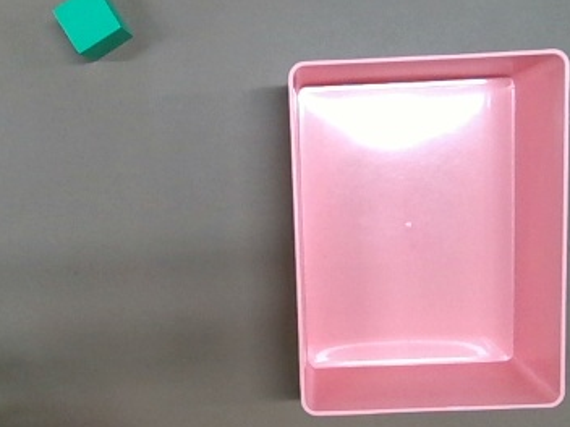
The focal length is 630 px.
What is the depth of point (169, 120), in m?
0.651
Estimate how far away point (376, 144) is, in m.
0.644
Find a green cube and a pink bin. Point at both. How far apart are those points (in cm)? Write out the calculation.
Green cube: at (88, 18), depth ≈ 58.8 cm
Pink bin: at (431, 160), depth ≈ 64.4 cm
Offset across the image ≈ 36.2 cm
Depth offset = 64.4 − 58.8 = 5.6 cm
Total distance = √(offset across the image² + depth offset²) = √(36.2² + 5.6²) = 36.6 cm
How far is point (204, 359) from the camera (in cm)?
68.4
